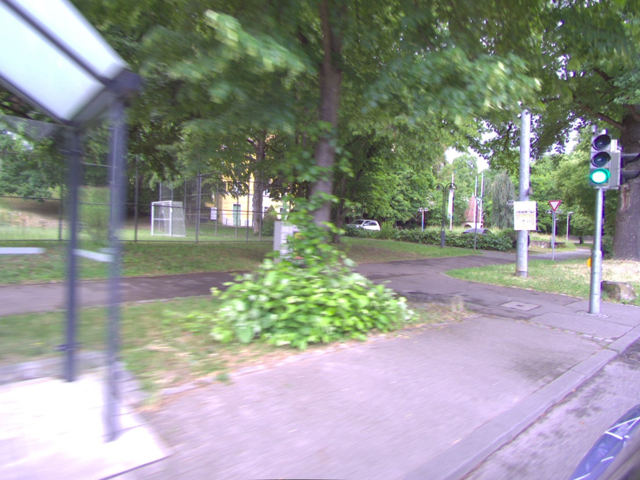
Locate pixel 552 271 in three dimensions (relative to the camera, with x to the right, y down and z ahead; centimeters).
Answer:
(763, 99, 1353)

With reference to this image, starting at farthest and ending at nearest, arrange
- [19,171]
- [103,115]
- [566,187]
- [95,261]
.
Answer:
[19,171], [566,187], [95,261], [103,115]

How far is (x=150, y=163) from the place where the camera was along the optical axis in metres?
13.8

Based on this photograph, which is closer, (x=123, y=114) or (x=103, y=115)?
(x=123, y=114)

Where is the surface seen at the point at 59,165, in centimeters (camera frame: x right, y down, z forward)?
(-720, -199, 1056)

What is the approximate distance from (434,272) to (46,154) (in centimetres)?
1244

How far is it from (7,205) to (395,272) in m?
36.2

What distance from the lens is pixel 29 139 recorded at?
11342 mm

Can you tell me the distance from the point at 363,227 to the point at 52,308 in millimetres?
29622

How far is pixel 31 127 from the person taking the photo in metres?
10.8

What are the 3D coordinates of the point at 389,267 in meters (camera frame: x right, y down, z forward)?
(2.33, 0.90, 13.65)

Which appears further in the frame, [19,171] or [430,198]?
[430,198]

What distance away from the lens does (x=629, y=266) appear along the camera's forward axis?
1451 centimetres

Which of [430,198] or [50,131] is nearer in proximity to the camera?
[50,131]

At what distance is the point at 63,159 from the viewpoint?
10.4m

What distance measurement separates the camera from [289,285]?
5.27 metres

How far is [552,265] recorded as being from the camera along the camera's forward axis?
15.4 meters

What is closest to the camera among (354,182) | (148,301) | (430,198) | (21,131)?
(148,301)

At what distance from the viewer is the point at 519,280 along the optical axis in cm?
1120

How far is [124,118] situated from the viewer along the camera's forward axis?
100.0 inches

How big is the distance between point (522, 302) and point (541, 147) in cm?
1648

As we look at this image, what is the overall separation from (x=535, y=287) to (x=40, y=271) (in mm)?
11863

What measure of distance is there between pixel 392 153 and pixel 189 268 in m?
7.51
